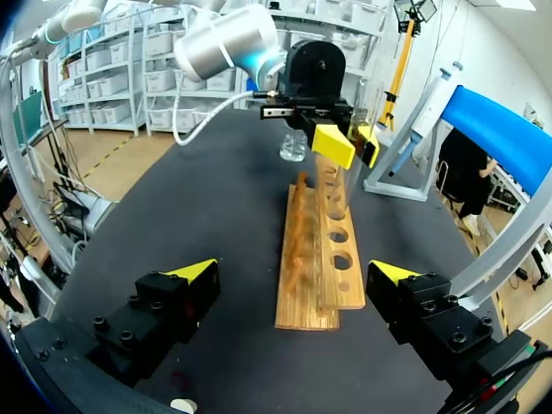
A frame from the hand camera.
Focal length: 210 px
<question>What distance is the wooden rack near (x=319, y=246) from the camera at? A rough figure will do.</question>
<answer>Approx. 20 centimetres</answer>
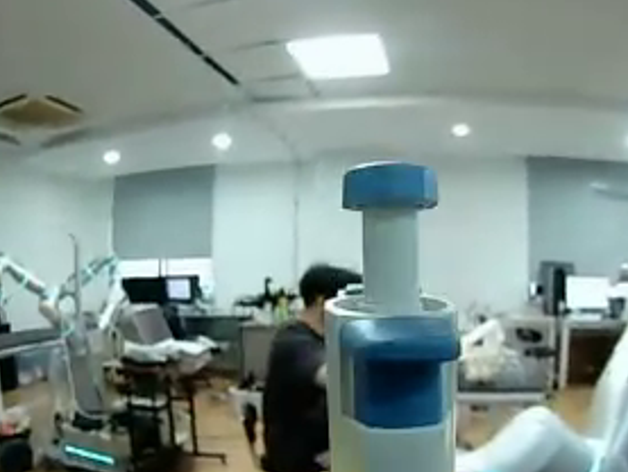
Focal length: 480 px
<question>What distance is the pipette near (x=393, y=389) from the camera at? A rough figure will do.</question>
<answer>Approx. 8 centimetres</answer>
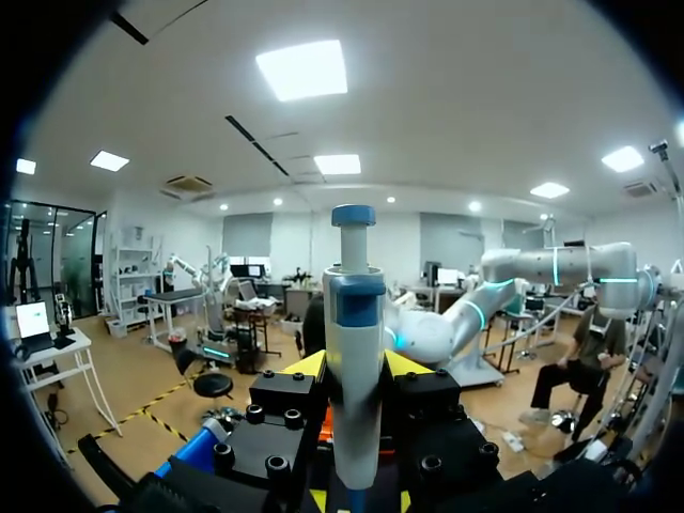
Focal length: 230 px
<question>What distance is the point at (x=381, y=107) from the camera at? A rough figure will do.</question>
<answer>Approx. 168 centimetres</answer>
